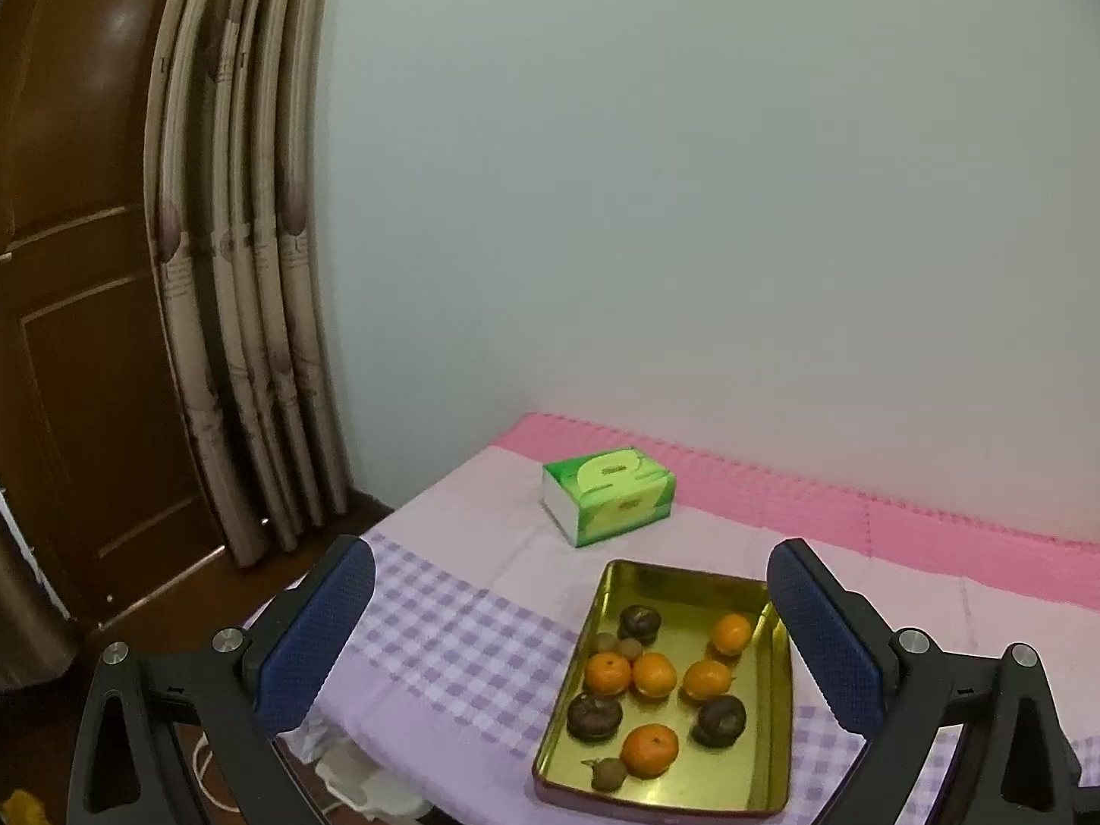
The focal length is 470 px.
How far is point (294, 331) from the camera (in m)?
1.031
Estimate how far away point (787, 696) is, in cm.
28.3
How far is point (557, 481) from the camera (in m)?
0.540
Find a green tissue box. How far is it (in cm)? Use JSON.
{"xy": [608, 494], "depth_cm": 51.4}
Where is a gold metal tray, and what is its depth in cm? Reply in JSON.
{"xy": [766, 783], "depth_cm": 24.7}
